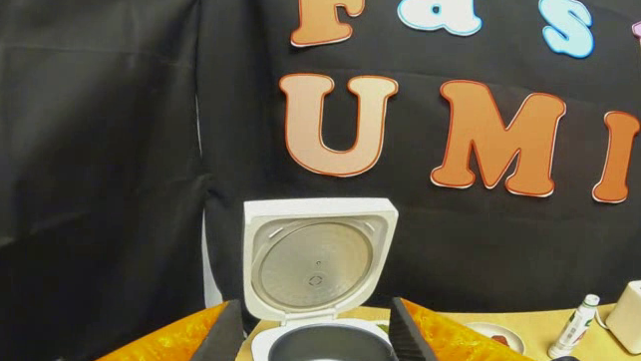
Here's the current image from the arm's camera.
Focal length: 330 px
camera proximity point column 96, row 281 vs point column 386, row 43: Point column 96, row 281
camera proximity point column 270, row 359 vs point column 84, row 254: Point column 270, row 359
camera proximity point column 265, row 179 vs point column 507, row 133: Point column 507, row 133
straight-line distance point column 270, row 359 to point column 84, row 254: 47.9 centimeters
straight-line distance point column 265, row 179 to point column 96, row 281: 61.7 centimeters
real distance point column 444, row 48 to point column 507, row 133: 30.8 centimeters
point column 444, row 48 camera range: 74.9 centimeters
